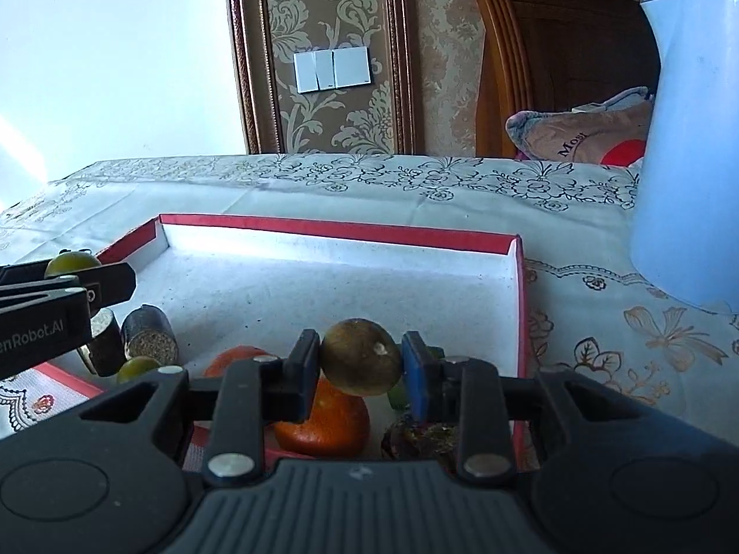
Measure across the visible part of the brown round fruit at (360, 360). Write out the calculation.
Physical size ≈ 2.5 cm
Edge pixels: (360, 318), (360, 396)
Size in the image = 396 - 318 = 78 px
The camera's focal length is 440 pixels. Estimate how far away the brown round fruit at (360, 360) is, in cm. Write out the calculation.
Distance from the camera = focal length × physical size / size in the image = 440 × 2.5 / 78 = 14.1 cm
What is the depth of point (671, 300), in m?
0.257
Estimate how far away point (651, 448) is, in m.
0.052
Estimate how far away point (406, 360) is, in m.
0.123
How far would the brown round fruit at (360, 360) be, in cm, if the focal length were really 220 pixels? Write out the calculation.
Distance from the camera = focal length × physical size / size in the image = 220 × 2.5 / 78 = 7.1 cm
